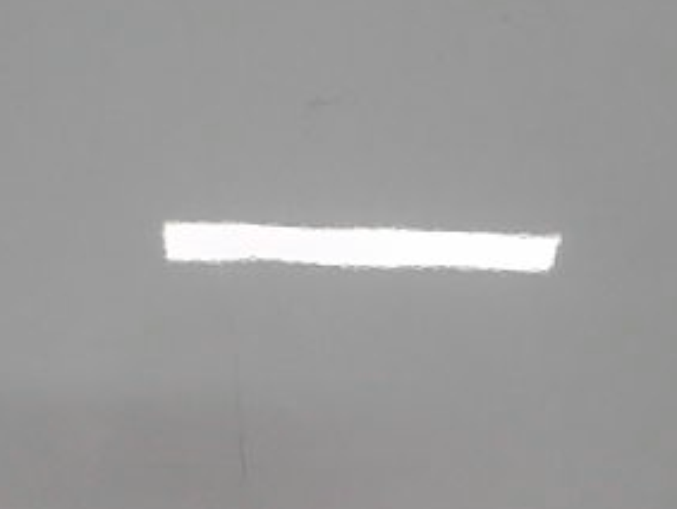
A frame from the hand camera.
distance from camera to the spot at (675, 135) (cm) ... 32
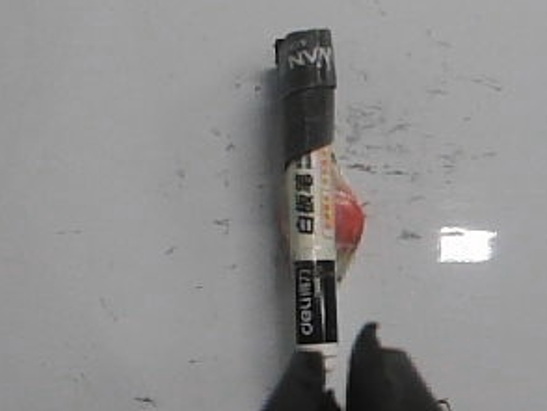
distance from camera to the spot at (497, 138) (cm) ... 33
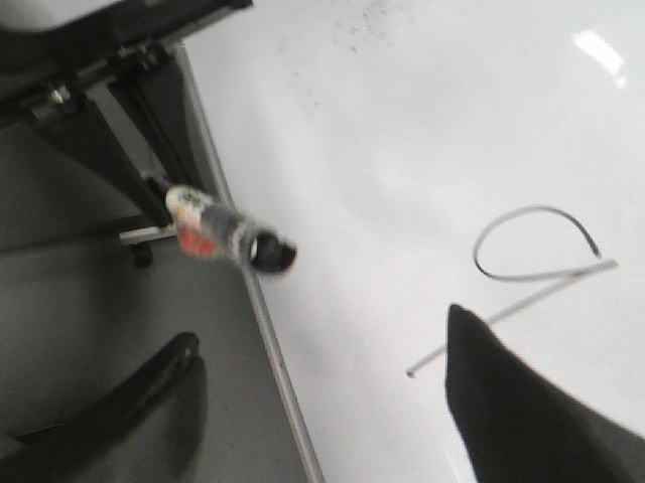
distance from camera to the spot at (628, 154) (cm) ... 29
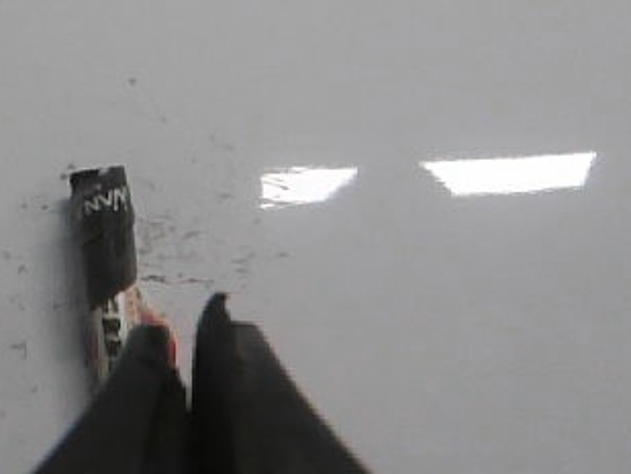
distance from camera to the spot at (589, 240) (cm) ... 38
